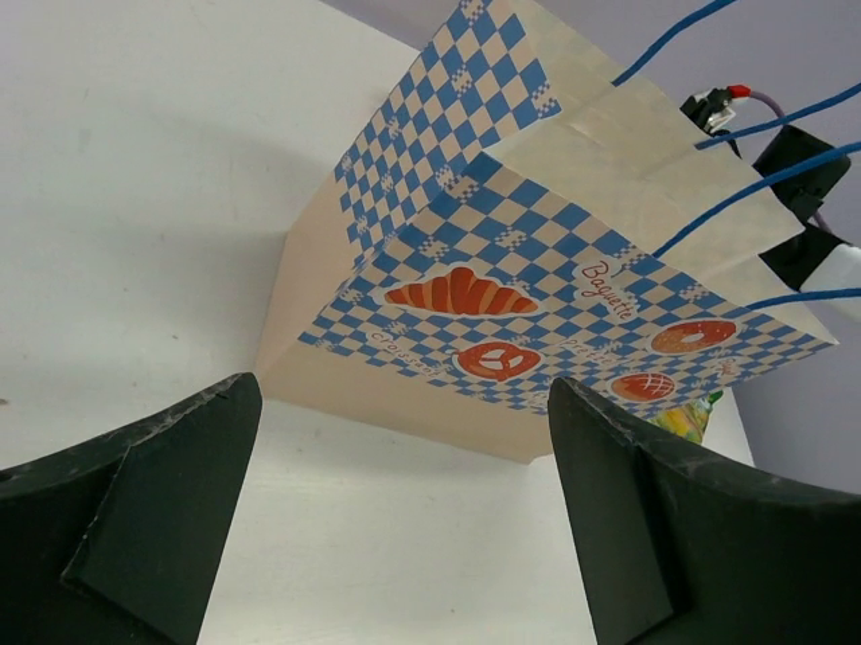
TCP lateral offset to the bag at (471, 262) (cm; positive means right) ... +2.8
end effector advance needed to reach the bag at (471, 262) (cm) ... 9.2
